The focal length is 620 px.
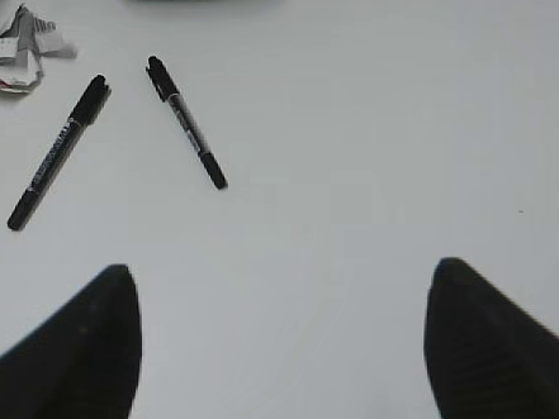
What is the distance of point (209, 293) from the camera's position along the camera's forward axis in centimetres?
37.1

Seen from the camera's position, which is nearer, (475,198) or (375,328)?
(375,328)

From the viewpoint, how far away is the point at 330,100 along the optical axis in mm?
457

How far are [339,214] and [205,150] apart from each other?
103 mm

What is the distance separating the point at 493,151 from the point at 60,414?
39.0 centimetres

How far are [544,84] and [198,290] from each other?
29.8cm

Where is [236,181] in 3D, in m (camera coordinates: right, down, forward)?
(-0.029, -0.019, 0.417)

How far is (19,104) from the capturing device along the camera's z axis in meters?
0.464

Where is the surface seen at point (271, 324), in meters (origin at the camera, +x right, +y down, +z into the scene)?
(-0.004, 0.066, 0.358)

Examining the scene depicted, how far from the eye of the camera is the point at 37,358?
3.41 inches

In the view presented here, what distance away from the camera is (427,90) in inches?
18.12

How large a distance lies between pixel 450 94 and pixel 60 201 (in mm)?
286

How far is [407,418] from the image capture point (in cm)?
32.6

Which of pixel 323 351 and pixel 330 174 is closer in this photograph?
pixel 323 351

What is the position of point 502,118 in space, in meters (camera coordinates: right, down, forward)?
(0.160, -0.066, 0.442)

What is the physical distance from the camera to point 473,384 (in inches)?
3.86

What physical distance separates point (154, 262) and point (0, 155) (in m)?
0.146

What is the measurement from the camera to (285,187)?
41.3 cm

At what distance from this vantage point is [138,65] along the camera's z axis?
48.5cm

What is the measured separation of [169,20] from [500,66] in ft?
0.883

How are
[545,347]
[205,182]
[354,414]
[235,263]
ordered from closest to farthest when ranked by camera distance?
1. [545,347]
2. [354,414]
3. [235,263]
4. [205,182]

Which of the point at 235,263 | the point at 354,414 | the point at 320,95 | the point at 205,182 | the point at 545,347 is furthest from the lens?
the point at 320,95
